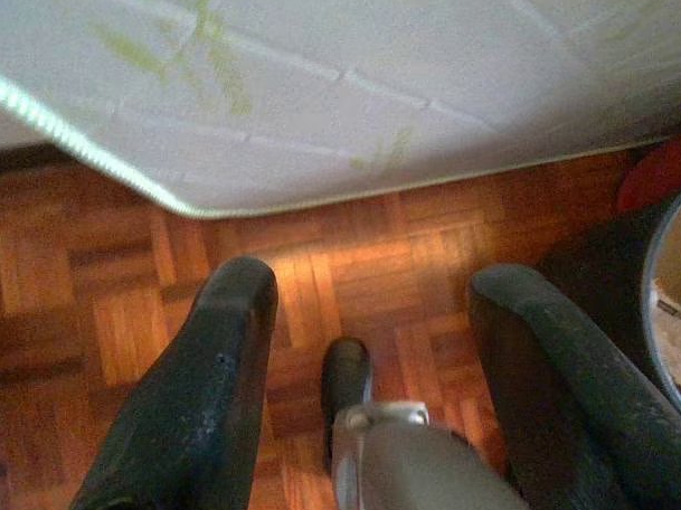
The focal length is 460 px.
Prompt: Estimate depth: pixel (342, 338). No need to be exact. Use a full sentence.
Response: From the look of it, pixel (342, 338) is 25 inches from the camera.

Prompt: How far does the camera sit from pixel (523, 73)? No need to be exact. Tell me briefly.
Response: Along the camera's viewing axis, pixel (523, 73) is 13 inches out.

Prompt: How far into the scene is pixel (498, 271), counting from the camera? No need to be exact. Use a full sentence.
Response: In this image, the depth of pixel (498, 271) is roughly 4 inches.

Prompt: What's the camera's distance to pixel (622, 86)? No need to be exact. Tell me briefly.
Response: The range from the camera to pixel (622, 86) is 15 inches.

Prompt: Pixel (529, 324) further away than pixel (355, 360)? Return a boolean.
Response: False

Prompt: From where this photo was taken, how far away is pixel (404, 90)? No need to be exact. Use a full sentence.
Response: The estimated depth of pixel (404, 90) from the camera is 12 inches.

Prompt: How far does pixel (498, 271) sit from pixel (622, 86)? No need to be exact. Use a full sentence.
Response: In the real scene, pixel (622, 86) and pixel (498, 271) are separated by 15 inches, point to point.

